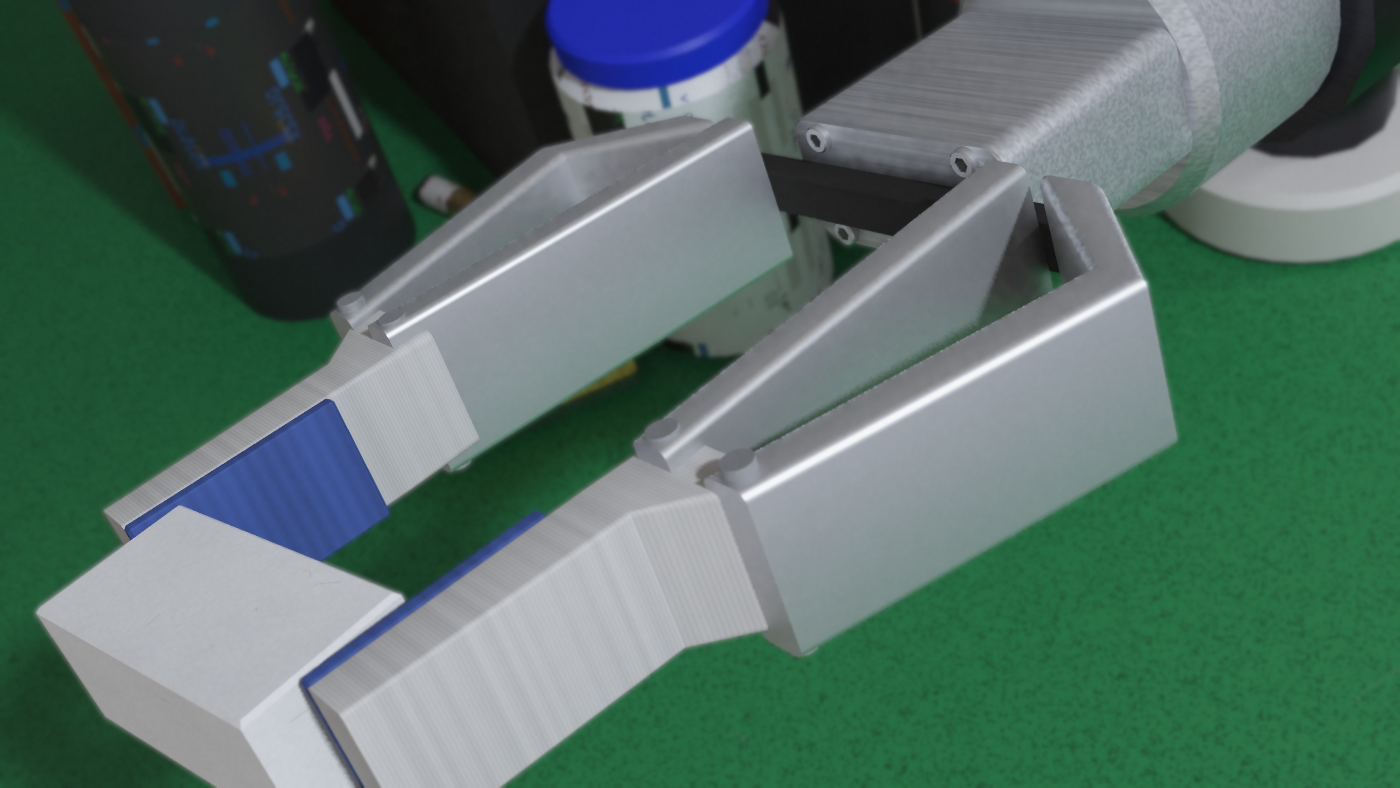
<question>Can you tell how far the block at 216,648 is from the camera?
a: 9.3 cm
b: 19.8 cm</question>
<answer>b</answer>
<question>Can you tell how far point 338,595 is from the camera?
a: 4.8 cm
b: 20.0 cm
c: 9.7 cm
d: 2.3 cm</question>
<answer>b</answer>
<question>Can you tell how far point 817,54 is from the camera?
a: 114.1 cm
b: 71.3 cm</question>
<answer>b</answer>
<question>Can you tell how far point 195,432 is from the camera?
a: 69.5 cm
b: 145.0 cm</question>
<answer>a</answer>
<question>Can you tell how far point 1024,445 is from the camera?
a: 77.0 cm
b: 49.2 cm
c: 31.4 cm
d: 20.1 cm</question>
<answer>d</answer>
